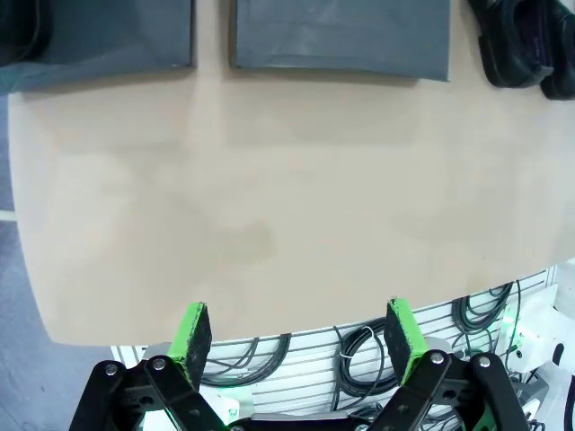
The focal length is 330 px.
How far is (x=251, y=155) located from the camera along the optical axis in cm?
32.5

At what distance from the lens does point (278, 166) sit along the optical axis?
332mm

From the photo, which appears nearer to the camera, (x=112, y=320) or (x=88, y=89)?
(x=88, y=89)

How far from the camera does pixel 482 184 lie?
384 mm

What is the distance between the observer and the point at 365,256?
0.369 metres

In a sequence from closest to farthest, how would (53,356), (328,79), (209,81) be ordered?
(209,81) < (328,79) < (53,356)

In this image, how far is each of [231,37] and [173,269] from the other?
251 mm

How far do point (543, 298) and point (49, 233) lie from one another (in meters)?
1.024

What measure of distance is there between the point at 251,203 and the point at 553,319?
2.459 feet

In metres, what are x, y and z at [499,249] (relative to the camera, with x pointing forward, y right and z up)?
(0.411, 0.319, -0.046)

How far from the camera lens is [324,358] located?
55.0cm

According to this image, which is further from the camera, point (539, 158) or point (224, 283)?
point (539, 158)

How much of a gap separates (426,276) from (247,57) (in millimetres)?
332

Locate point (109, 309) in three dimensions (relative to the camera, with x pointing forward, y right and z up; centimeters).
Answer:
(32.7, -20.6, -10.5)

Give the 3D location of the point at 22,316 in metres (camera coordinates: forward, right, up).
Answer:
(1.099, -1.238, -0.458)

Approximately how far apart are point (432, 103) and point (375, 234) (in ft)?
0.577

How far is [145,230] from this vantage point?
320mm

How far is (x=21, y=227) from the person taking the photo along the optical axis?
28.9cm

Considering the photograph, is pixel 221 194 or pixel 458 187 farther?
pixel 458 187

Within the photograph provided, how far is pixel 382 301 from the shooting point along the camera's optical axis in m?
0.385

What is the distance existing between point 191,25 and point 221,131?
0.113 meters

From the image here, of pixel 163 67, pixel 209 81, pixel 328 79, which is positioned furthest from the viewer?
pixel 328 79

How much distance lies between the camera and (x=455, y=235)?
389 millimetres
